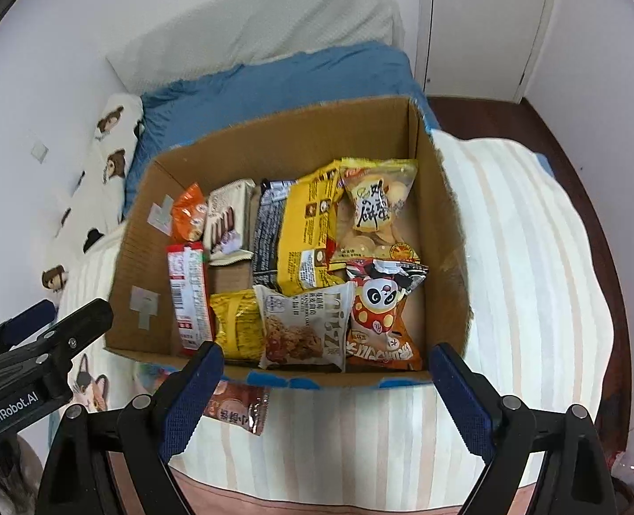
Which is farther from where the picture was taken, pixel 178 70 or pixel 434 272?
pixel 178 70

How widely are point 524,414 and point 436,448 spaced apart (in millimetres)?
245

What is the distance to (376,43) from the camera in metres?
0.997

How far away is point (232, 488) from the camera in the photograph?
258 millimetres

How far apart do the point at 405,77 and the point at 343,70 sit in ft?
0.848

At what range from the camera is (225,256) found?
34.5 centimetres

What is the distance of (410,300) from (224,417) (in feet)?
0.863

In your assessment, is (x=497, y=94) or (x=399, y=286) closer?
(x=399, y=286)

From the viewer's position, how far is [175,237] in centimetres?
36.2

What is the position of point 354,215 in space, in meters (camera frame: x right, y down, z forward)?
(0.042, -0.048, 0.306)

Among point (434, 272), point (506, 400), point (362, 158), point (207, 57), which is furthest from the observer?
point (207, 57)

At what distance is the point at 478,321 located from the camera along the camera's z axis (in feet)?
0.847

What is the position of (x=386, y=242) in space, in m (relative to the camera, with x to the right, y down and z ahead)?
(0.075, -0.016, 0.287)

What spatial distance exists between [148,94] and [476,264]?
1.548 metres

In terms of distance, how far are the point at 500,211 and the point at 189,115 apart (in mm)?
1186

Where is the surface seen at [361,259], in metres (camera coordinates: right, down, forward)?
(0.047, 0.002, 0.284)

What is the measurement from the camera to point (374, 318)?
256 mm

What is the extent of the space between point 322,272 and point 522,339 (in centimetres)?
25.2

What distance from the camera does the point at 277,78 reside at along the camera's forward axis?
967mm

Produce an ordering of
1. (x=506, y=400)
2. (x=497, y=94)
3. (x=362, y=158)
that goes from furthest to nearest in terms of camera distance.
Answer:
(x=497, y=94)
(x=362, y=158)
(x=506, y=400)

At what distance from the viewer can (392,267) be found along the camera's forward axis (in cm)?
26.1

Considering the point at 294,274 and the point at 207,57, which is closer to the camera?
the point at 294,274

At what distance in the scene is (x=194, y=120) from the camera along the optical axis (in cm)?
94.6
